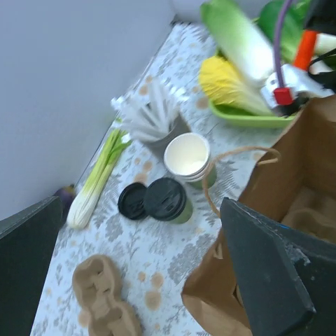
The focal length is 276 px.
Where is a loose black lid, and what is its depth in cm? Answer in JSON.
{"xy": [133, 201], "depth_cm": 67.8}
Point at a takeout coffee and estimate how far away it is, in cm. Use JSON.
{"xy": [168, 201], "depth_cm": 53.6}
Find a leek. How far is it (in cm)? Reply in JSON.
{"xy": [96, 178], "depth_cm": 75.4}
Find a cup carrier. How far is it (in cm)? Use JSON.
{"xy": [317, 225], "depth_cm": 47.1}
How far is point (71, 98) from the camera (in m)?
0.725
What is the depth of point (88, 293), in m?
0.616
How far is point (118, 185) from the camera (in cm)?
74.7
